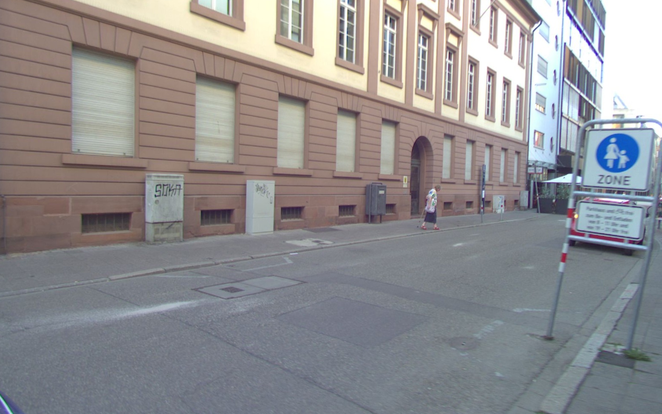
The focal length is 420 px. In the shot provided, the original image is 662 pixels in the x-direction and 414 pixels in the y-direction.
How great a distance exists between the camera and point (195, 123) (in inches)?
420

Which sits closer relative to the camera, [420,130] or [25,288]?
[25,288]

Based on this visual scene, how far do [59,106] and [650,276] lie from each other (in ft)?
38.3

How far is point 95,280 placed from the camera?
22.7 feet

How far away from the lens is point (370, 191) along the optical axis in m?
15.8

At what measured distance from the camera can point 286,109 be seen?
1311cm

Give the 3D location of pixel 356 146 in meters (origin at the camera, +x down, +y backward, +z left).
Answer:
(-2.19, -15.71, -0.97)

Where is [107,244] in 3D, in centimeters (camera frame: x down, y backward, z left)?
(76, -917, 473)

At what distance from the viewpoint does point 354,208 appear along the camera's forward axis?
15.7 meters

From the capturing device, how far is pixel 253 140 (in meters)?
11.9

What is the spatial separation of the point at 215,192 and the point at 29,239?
162 inches

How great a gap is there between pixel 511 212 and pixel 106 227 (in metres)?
23.8

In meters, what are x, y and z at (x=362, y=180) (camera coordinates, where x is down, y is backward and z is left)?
(-0.98, -15.82, -1.19)

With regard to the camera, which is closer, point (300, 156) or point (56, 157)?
point (56, 157)

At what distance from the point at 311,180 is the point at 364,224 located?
3189 millimetres

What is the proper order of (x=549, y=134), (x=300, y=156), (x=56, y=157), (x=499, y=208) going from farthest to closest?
(x=549, y=134) > (x=499, y=208) > (x=300, y=156) > (x=56, y=157)

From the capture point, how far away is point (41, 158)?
8244 millimetres

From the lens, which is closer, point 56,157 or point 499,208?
point 56,157

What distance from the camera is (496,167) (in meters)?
26.2

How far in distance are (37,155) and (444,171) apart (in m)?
17.5

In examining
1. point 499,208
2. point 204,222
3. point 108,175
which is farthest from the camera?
point 499,208

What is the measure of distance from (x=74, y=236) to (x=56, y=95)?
2695 mm

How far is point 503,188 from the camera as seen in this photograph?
2724cm
